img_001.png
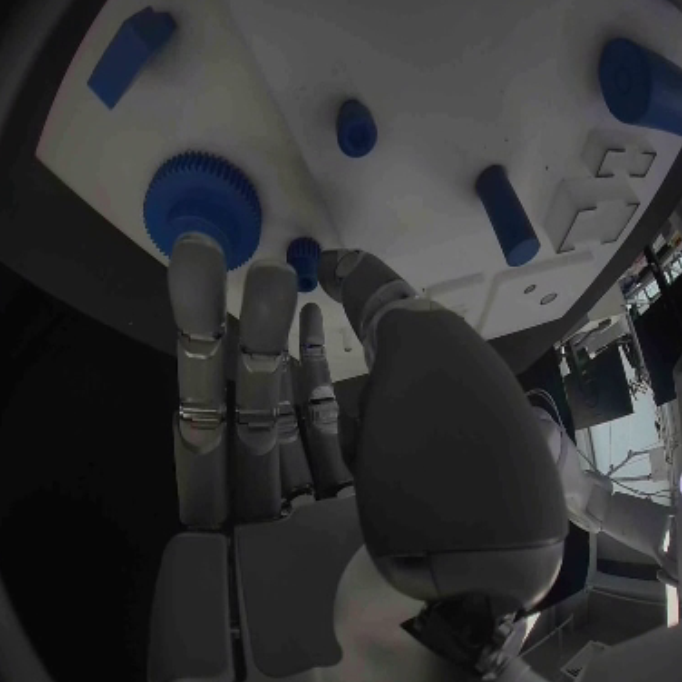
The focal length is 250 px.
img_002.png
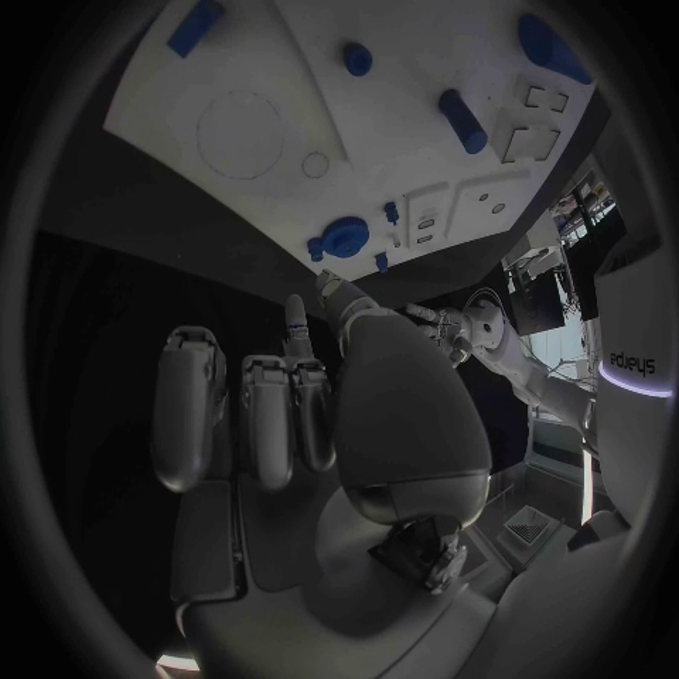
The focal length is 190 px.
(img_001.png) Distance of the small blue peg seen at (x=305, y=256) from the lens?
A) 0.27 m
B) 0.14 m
B) 0.14 m
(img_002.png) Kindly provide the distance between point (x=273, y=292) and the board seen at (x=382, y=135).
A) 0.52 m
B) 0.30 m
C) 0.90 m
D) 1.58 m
B) 0.30 m
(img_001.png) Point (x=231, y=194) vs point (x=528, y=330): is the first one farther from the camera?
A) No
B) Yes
A) No
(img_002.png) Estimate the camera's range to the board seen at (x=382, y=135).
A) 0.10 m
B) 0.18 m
A) 0.10 m
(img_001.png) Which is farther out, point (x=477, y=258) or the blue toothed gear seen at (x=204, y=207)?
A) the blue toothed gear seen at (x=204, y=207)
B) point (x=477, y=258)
B) point (x=477, y=258)
